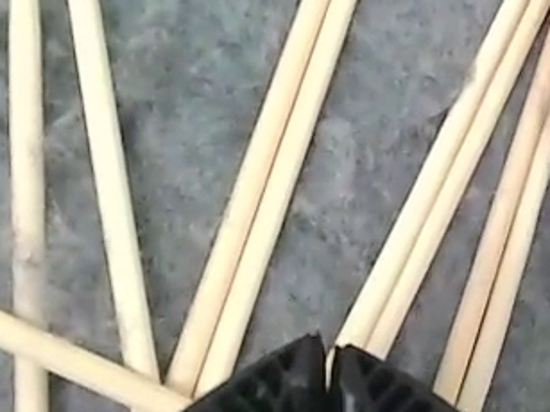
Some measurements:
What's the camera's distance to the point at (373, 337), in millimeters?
166 millimeters
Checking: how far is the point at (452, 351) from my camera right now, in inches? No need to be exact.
7 inches
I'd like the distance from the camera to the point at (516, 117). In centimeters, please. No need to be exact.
19 centimeters
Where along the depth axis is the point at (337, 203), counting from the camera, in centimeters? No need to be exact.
17 centimeters
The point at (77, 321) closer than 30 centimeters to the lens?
yes
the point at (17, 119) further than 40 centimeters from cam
no
